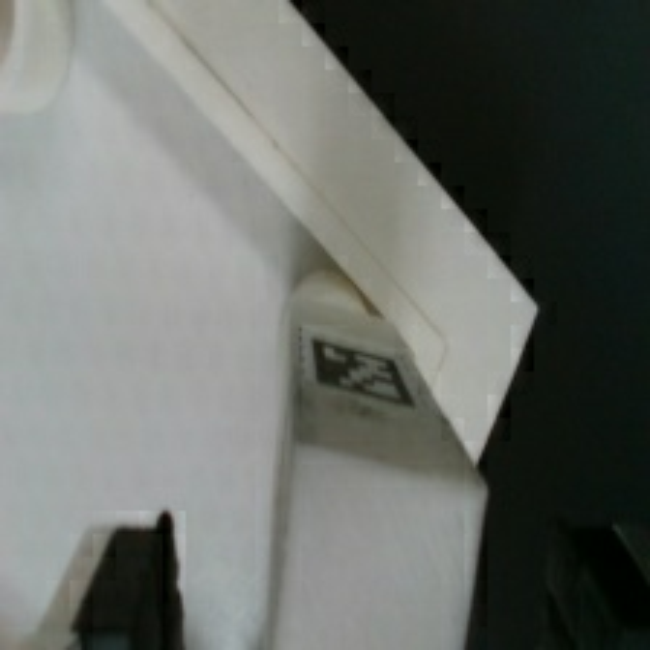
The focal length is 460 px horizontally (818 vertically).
1. Measure the surface at 599,509 to the surface at 190,422, straight line. Round it.
Approximately 16 centimeters.
2. Measure the surface at 523,500 to the surface at 303,204, straight line. Round it.
Approximately 11 centimeters.
3. Measure the surface at 529,129 to the surface at 454,488, straight line. Round it.
Approximately 12 centimeters.
4. Tell me the distance between the camera and the surface at 303,204. Round it.
Its depth is about 13 centimeters.
5. Looking at this photo, what's the depth of the surface at 523,500? Round it.
Roughly 18 centimeters from the viewpoint.
6. Range to the surface at 143,451? Round it.
Around 16 centimeters.
